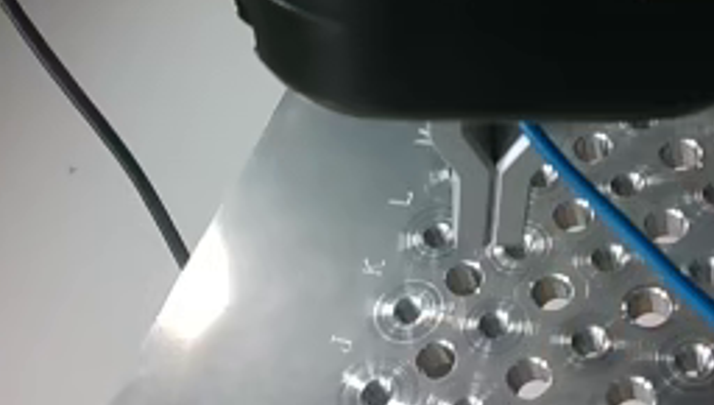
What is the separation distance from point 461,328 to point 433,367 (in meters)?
0.010

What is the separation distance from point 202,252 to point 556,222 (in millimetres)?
88

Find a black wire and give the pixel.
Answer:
(65,90)

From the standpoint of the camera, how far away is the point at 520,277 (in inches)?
7.15

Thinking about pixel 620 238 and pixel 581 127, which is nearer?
pixel 620 238

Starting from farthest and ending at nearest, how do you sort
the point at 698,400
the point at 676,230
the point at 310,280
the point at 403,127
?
the point at 403,127 > the point at 310,280 > the point at 676,230 > the point at 698,400

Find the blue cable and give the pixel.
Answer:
(704, 297)

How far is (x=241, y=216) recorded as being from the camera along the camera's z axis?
22.0 cm

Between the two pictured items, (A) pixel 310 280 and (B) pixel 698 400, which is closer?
(B) pixel 698 400

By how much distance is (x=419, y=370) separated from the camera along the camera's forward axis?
177 mm

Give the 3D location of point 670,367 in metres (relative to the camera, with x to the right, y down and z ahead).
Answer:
(0.060, 0.032, 0.159)

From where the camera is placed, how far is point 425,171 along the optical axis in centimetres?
20.9

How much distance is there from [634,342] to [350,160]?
0.088m

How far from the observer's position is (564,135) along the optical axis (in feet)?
0.661

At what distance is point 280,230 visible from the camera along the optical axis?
0.213 m

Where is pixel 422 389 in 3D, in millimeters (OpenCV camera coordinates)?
(13, 38, 174)

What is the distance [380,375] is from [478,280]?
3.0 centimetres

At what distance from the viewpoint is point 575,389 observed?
0.163 m

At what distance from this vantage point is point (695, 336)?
0.528 feet
